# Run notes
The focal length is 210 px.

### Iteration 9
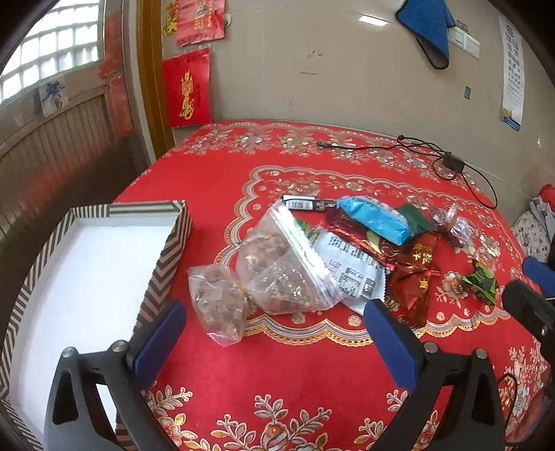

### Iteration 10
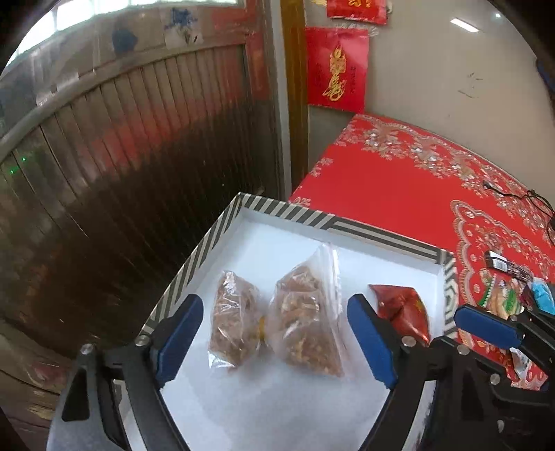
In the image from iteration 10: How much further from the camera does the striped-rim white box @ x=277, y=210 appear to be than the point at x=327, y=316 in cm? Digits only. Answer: 7.5

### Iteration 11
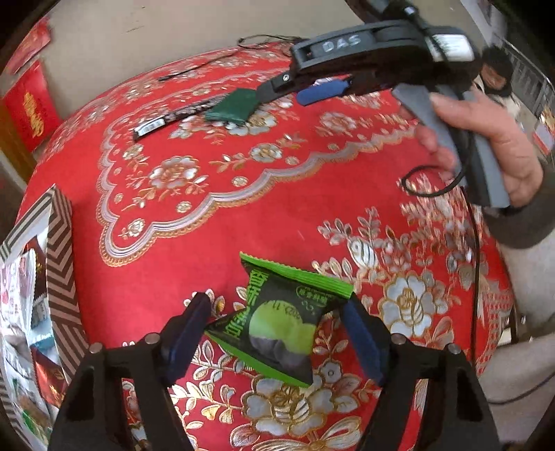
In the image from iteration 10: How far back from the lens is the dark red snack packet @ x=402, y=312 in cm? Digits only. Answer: 12.7
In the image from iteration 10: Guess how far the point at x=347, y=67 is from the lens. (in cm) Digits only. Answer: 40.2
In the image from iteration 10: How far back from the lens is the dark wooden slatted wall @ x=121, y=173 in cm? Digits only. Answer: 22.6
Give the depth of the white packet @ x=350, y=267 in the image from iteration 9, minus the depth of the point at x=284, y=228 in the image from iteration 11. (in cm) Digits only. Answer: 2.6
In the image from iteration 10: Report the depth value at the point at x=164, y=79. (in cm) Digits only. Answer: 21.6
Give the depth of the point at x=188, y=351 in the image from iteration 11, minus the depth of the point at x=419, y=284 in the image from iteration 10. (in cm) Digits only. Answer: -9.1
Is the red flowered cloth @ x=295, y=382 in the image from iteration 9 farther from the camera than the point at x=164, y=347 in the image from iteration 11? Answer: yes
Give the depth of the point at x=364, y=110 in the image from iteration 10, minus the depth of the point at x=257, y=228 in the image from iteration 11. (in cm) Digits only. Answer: 31.3
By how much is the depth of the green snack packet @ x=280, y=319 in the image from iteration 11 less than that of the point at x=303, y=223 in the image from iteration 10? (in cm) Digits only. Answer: 10.3
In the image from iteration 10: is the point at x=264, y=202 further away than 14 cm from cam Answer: yes
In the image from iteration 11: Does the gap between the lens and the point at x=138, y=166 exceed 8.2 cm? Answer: yes
